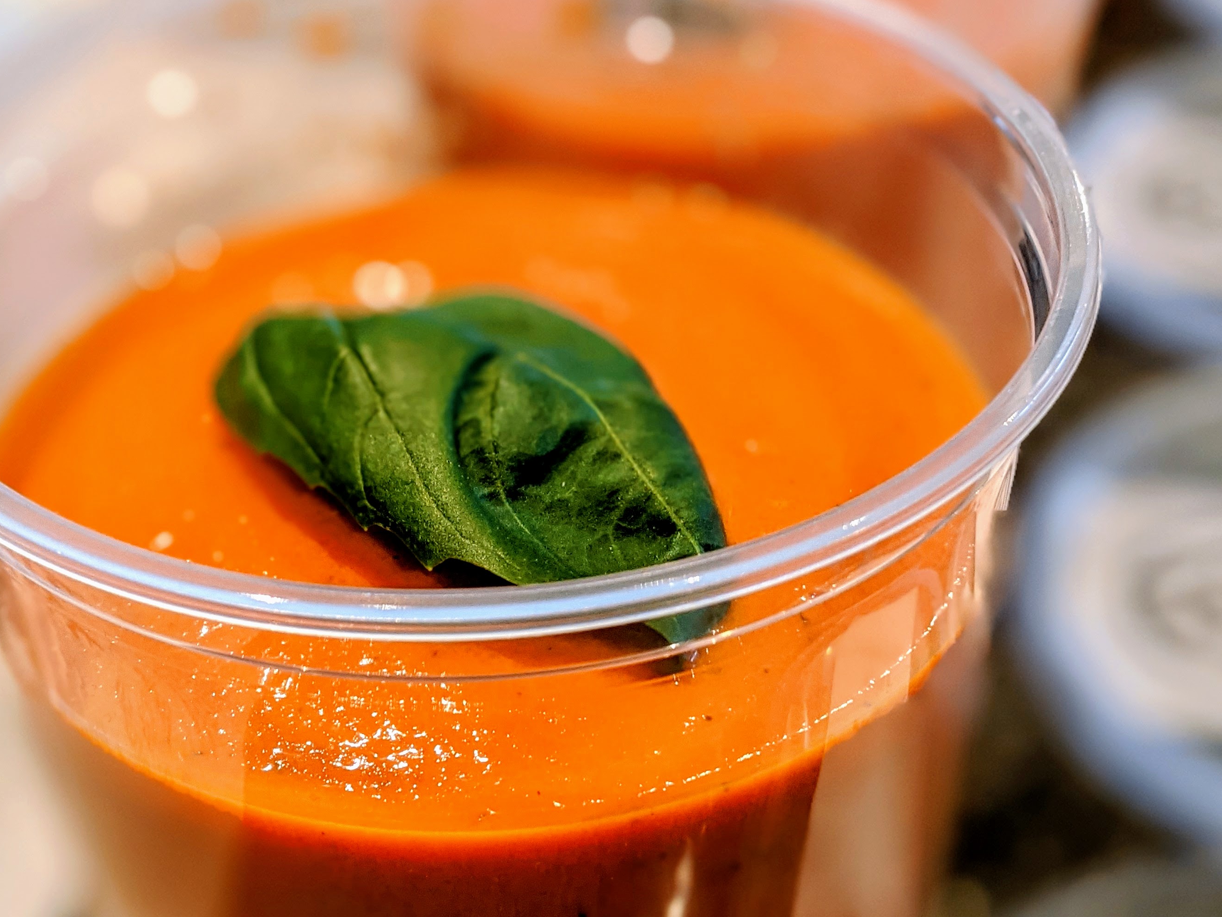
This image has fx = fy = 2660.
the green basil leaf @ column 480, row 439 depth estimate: 25 centimeters
